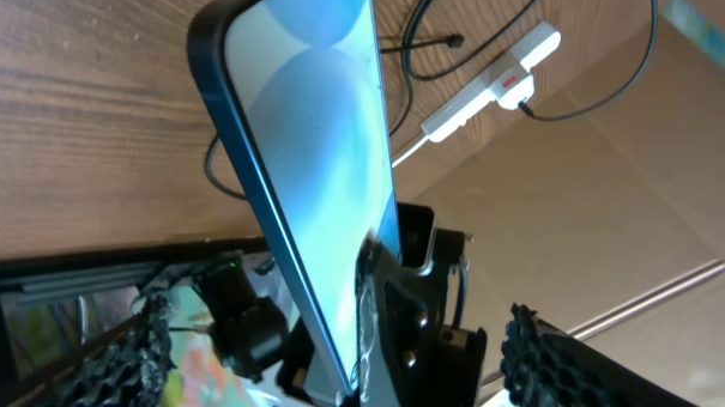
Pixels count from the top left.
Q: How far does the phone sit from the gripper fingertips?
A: 6.7 cm
